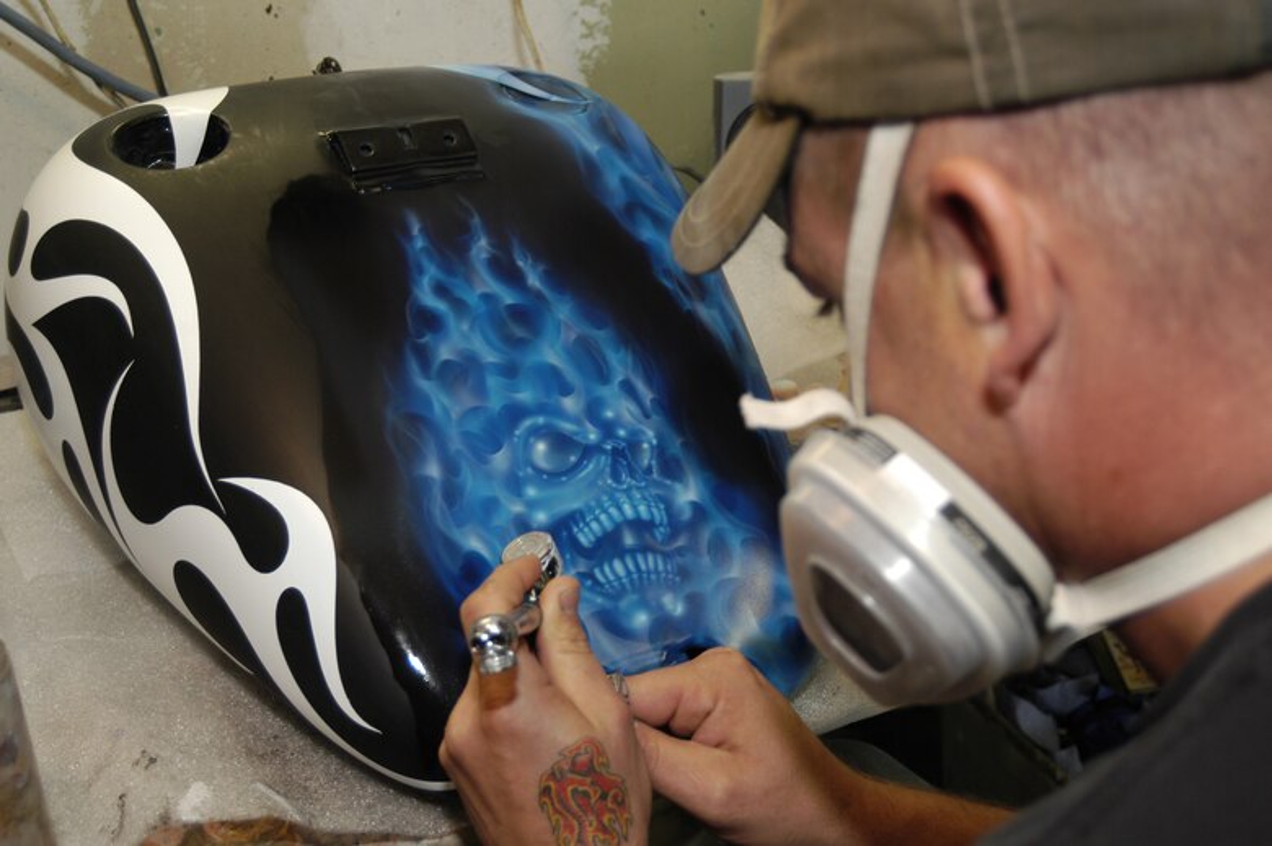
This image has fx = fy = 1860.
farther item, the cap brim vs the surface at (312, 323) = The surface at (312, 323).
viewer distance to the airbrush tool = 791 mm.
measured depth of the surface at (194, 525) = 914 mm.
